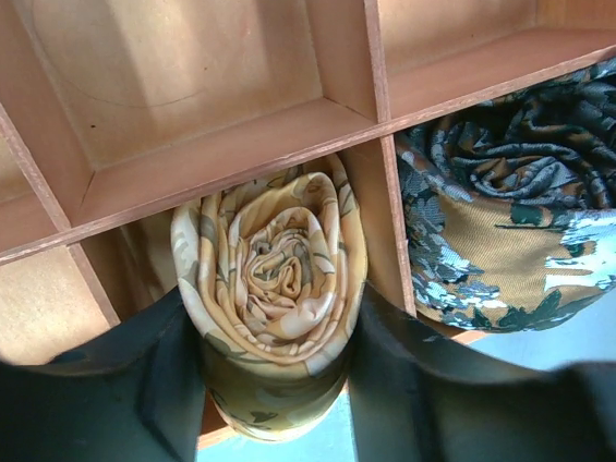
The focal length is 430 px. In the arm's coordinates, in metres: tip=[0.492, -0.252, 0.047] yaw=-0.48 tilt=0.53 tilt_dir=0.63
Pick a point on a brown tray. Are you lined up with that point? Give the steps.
Brown tray: at (213, 162)
Where the gripper would land: (275, 276)
Offset right in the image ≈ -0.020 m
Offset up in the image ≈ 0.046 m
Image right, in the arm's axes = (cos(yaw), sin(yaw)) = (cos(-0.48), sin(-0.48)) = (0.887, -0.462)
Image up, in the arm's axes = (-sin(yaw), cos(yaw)) = (0.462, 0.887)
Move = offset right × image right + offset up × image up = -0.020 × (0.887, -0.462) + 0.046 × (0.462, 0.887) = (0.004, 0.050) m
New position = tip + move = (0.492, -0.252) + (0.004, 0.050) = (0.496, -0.202) m
Distance to move = √(0.004² + 0.050²) = 0.050 m
Lined up (within 0.02 m)? 0.050 ≥ 0.02, so no
